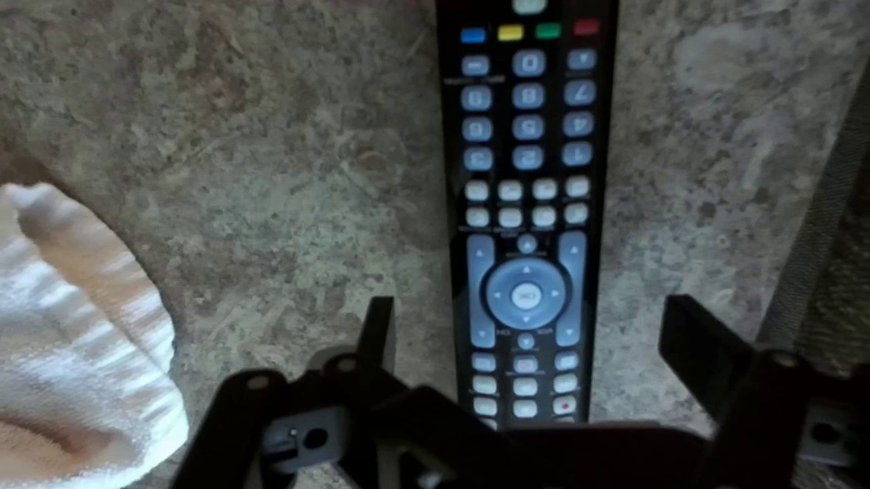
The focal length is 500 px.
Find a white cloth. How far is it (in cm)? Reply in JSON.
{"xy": [89, 326], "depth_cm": 16.8}
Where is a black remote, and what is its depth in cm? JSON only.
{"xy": [527, 204], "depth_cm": 14.6}
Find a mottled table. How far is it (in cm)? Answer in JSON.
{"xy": [272, 170], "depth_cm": 17.2}
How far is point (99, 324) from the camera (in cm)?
16.8
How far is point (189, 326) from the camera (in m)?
0.198
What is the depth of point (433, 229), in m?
0.178
